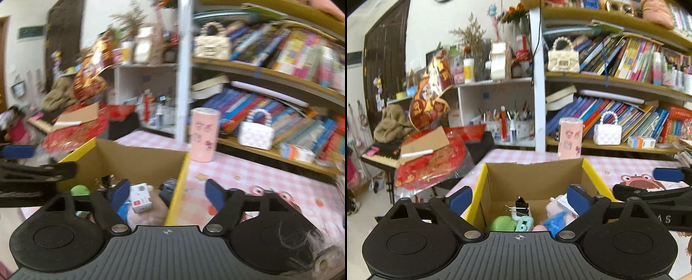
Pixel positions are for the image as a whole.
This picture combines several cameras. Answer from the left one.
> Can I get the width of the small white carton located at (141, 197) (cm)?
It's about 3.4 cm across.
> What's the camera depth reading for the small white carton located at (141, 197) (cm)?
Approximately 24.6 cm.
